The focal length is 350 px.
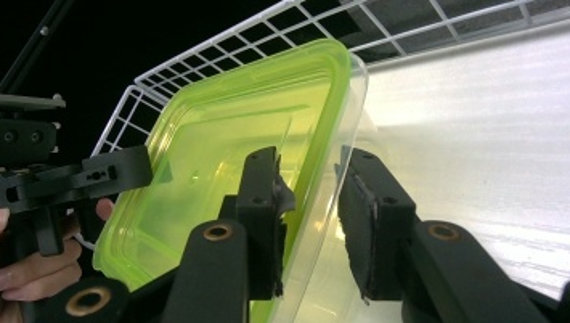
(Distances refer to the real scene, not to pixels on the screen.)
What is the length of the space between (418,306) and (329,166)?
0.126 ft

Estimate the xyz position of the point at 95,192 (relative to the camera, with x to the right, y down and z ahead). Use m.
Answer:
(-0.108, 0.017, 0.196)

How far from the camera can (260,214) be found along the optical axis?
7.3 cm

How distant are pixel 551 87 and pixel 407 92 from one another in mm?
53

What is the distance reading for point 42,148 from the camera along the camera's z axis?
0.804 feet

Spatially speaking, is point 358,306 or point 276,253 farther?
point 358,306

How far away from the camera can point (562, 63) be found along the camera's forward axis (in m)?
0.12

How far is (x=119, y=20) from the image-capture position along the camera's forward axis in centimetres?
105.9

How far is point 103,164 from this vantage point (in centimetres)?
19.3

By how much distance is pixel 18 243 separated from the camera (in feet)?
0.71

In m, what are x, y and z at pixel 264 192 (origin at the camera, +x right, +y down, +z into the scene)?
(-0.005, 0.007, 0.078)

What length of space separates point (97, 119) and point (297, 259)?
112.1cm

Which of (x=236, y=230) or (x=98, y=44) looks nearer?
(x=236, y=230)

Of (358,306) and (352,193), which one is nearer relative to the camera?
(352,193)

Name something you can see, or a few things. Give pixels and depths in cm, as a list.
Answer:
- container (238, 150): 18.2 cm

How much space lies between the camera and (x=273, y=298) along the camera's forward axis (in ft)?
0.27

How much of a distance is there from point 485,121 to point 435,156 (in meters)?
0.02

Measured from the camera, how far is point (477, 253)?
0.06 metres
